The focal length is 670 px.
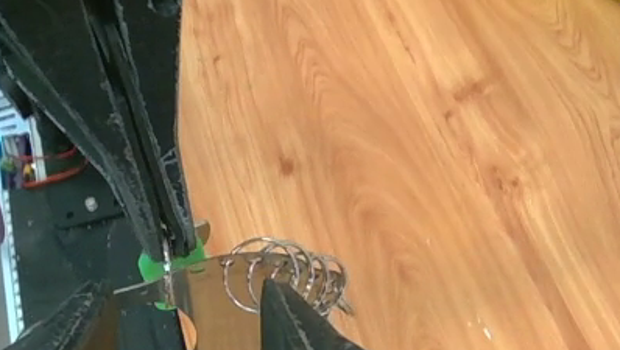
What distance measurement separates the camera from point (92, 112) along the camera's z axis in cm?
15.1

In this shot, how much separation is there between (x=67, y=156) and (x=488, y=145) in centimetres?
34.7

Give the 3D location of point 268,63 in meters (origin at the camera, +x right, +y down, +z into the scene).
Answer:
(-0.039, -0.101, 0.613)

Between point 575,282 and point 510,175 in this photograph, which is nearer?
point 575,282

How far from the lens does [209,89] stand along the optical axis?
0.598 m

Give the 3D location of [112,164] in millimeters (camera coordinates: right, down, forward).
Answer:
(-50, -3, 164)

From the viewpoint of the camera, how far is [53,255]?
51.3cm

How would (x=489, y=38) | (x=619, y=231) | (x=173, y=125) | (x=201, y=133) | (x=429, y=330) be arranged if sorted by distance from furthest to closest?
1. (x=489, y=38)
2. (x=201, y=133)
3. (x=619, y=231)
4. (x=429, y=330)
5. (x=173, y=125)

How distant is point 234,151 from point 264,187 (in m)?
0.043

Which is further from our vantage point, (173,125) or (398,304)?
(398,304)

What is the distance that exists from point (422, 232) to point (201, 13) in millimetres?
295

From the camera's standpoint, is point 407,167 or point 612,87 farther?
point 612,87

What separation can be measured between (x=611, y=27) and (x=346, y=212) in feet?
0.944

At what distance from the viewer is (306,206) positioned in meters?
0.544

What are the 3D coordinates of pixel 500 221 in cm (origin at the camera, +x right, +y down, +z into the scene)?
(14.1, 3.6, 54.0)

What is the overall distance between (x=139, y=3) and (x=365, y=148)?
0.437 m

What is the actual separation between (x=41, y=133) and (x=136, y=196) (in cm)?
43.7

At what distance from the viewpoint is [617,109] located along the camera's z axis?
1.937 ft

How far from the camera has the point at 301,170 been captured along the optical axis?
560 mm

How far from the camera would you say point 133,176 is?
167 mm

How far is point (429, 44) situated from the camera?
2.043ft

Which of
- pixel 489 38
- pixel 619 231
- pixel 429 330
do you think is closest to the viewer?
pixel 429 330

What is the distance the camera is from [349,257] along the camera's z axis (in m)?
0.523
